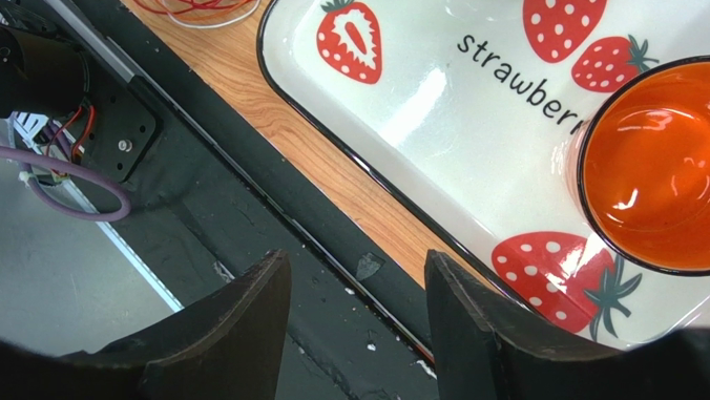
Question: Guess how far the spot at pixel column 358, row 194 is from the lens.
Answer: about 12.8 inches

Question: Which lies at a shorter distance from the camera: the spot at pixel column 118, row 75 or the spot at pixel column 653, row 102?
Answer: the spot at pixel column 653, row 102

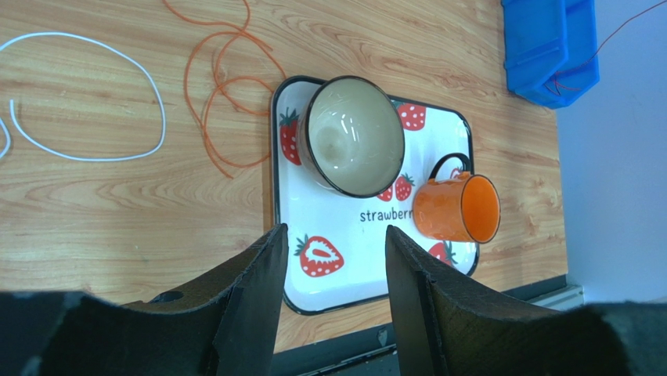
Question: Guess how far the spot at pixel column 413, row 165 is from the lens.
Answer: about 19.5 inches

Question: Which lies at a shorter distance from the camera: the spot at pixel column 442, row 316 or the spot at pixel column 92, row 283?
Answer: the spot at pixel column 442, row 316

